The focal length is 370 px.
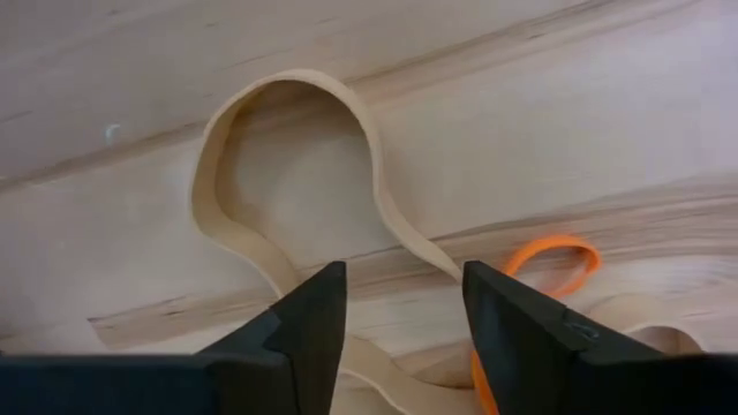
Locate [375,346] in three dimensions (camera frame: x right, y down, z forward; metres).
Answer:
(0.001, 0.052, 0.142)

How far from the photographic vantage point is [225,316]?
0.457 feet

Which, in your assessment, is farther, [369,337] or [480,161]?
[369,337]

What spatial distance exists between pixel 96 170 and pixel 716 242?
0.20 metres

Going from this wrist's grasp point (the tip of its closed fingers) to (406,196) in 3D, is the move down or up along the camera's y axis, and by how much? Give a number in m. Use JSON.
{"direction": "up", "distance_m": 0.024}

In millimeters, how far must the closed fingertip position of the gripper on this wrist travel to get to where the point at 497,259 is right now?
36

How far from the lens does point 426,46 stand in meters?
0.10

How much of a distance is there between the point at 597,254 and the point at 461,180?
5.1 centimetres

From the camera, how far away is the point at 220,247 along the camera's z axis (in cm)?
11.6

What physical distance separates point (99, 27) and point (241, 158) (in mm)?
51

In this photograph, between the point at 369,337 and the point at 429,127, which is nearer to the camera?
the point at 429,127

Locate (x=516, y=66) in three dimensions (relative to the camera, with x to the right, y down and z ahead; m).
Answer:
(0.040, -0.040, 0.102)

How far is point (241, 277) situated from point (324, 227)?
0.04 meters

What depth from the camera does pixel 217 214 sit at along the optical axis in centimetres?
12.1

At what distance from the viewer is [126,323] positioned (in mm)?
142

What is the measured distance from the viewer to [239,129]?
11.2 centimetres

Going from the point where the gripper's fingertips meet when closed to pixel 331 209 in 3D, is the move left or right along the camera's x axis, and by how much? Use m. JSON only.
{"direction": "left", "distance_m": 0.023}

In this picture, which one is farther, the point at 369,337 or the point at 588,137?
the point at 369,337

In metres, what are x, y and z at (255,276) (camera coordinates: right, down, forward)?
(-0.041, 0.023, 0.132)

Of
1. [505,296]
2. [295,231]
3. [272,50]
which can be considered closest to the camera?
[505,296]

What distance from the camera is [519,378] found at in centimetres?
7.4

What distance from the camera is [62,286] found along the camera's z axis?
0.448 feet

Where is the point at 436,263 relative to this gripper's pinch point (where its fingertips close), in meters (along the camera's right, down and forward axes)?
(0.011, -0.002, 0.013)

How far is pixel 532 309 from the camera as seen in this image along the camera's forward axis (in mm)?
74

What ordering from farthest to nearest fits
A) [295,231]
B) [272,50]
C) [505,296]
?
1. [295,231]
2. [272,50]
3. [505,296]

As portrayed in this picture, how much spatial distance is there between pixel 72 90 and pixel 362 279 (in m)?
0.11

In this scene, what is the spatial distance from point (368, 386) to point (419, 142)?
0.10m
